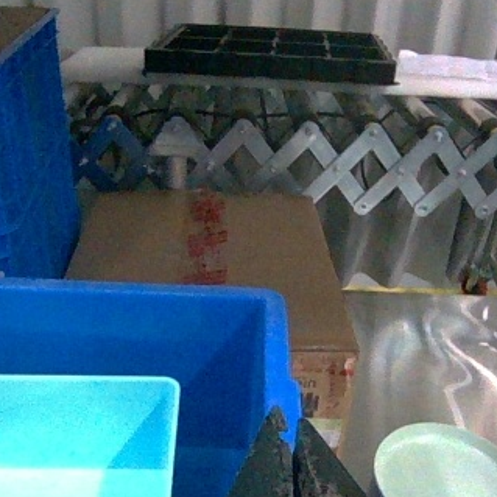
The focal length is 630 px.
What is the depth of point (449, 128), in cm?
116.5
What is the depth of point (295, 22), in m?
1.66
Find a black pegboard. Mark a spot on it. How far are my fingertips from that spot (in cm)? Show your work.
Where the fingertips would meet: pixel (283, 437), depth ~ 10.1 cm
Black pegboard: pixel (193, 49), depth ~ 127.2 cm
Ahead = object depth - fingertip depth = 127.2 - 10.1 = 117.1 cm
Right of the fingertips ~ -7.7 cm
Down from the fingertips ~ -52.3 cm
Straight-line distance = sqrt(ahead**2 + right**2 + down**2) = sqrt(117.1**2 + (-7.7)**2 + (-52.3)**2) = 128.5 cm
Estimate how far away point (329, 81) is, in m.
1.20
